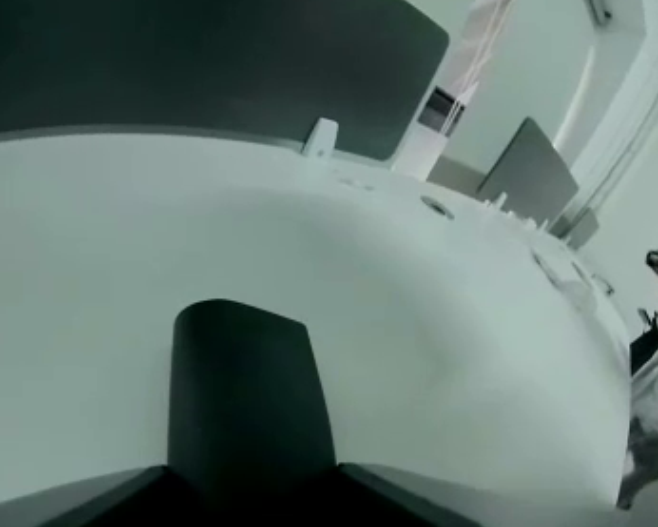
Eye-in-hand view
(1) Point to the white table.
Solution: x=33, y=290
